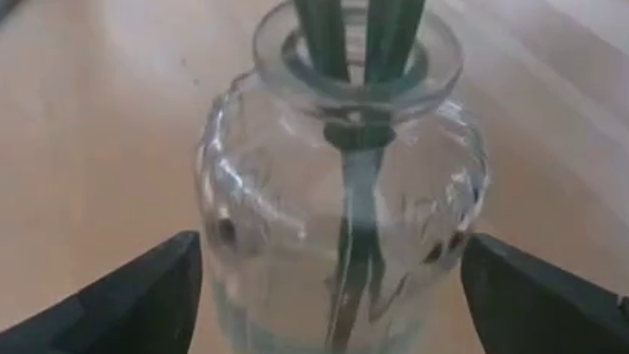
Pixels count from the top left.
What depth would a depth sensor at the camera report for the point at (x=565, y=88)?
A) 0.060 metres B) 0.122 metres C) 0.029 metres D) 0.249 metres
D
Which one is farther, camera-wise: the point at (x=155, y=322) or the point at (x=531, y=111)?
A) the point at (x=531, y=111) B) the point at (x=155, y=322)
A
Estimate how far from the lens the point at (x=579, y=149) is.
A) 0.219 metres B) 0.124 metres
A
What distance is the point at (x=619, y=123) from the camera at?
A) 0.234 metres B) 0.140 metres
A
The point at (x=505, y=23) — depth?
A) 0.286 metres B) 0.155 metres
A
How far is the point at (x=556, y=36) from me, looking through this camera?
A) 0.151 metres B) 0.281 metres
B
